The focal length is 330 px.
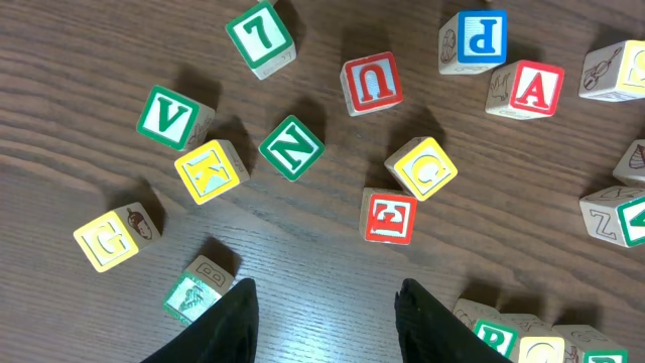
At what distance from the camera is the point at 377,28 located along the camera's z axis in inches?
8.57

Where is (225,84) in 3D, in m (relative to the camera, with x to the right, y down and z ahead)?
(-0.067, -0.065, 0.219)

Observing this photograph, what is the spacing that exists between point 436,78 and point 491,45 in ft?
0.128

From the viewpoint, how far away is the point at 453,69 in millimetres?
209

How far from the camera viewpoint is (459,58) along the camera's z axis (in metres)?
0.191

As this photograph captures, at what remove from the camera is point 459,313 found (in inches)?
9.20

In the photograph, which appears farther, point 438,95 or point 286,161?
point 438,95

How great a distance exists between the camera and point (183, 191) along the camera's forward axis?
0.226m

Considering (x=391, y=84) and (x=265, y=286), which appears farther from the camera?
(x=265, y=286)

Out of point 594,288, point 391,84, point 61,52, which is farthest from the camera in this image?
point 594,288

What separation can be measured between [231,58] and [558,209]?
0.831 ft

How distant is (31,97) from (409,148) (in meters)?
0.251

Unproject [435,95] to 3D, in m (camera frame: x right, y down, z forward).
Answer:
(0.076, -0.059, 0.223)

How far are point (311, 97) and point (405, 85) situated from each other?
64 mm

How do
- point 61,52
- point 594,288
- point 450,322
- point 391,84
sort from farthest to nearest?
point 594,288 > point 61,52 > point 391,84 > point 450,322

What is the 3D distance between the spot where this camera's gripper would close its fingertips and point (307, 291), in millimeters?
149

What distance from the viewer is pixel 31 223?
22.5 cm

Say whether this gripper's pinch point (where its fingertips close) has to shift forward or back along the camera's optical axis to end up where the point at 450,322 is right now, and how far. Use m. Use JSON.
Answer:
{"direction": "back", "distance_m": 0.027}

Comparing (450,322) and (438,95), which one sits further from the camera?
(438,95)

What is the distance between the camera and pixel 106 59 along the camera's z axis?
215 millimetres

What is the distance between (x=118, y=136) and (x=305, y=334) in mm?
191

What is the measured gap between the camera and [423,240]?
234mm

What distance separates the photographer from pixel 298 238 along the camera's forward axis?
0.232 meters

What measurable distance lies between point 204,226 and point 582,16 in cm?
29.7

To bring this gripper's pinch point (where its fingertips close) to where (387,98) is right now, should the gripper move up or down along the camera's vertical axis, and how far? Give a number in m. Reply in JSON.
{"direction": "up", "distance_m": 0.083}

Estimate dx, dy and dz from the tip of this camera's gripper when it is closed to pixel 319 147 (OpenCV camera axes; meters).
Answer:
(-0.002, -0.054, 0.100)

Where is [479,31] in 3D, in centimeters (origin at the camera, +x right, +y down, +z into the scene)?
(9.0, -8.8, 19.0)
